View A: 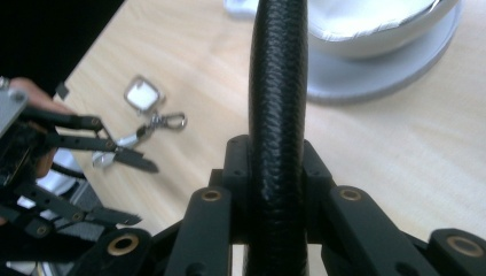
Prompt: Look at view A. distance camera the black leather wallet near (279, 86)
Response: It's roughly 8.0 cm from the lens.

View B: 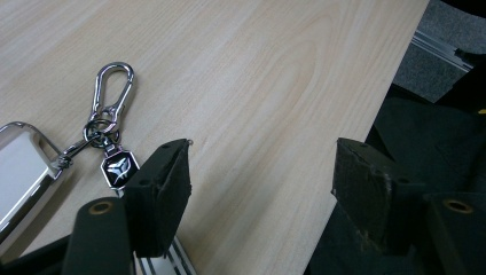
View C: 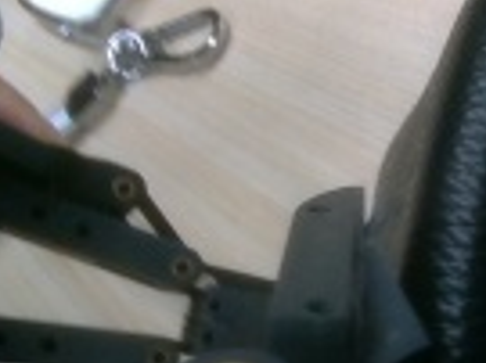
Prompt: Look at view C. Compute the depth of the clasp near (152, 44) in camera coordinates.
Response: About 29.4 cm.

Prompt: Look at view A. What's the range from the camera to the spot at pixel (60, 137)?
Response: I'd estimate 19.7 cm.

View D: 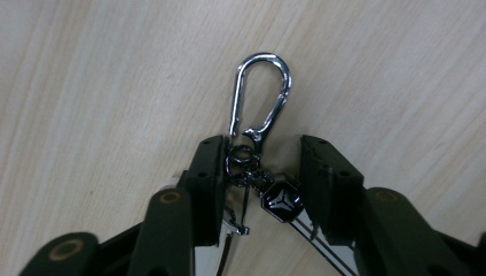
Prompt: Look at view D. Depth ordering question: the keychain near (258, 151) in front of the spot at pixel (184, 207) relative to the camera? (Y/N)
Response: N

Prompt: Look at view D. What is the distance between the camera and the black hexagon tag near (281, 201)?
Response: Roughly 9.0 cm.

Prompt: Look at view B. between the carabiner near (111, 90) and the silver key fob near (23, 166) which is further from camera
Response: The farther one is the carabiner.

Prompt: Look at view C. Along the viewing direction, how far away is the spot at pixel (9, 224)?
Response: Depth: 17.6 cm.

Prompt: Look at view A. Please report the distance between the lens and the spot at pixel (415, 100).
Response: 20.1 cm.

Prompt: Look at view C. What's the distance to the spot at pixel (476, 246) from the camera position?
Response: 8.6 cm.

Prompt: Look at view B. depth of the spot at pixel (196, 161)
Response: 13.6 cm or so.

